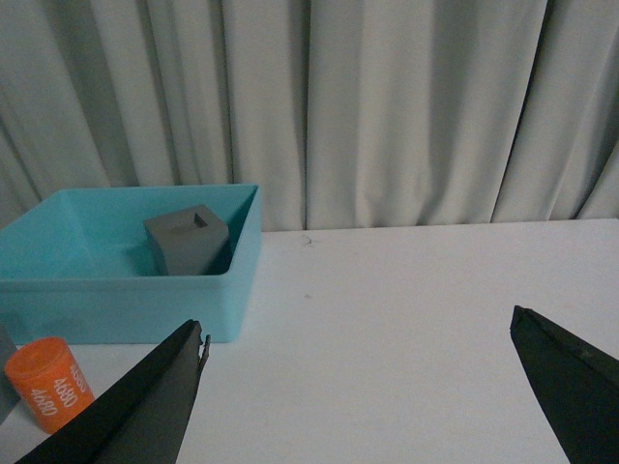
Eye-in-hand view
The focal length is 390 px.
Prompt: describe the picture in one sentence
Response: A teal open bin with a dark grey block in it sits on a white table in front of pale curtains, with an orange cylinder near the bin and dark gripper fingers at the lower edges.

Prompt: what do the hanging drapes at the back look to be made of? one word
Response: Fabric

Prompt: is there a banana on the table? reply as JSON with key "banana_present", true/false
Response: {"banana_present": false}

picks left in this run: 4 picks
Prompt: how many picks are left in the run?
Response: 4 picks

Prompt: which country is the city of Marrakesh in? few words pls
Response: Morocco

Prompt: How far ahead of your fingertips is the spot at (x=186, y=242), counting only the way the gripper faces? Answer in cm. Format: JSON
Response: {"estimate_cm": 33.4}

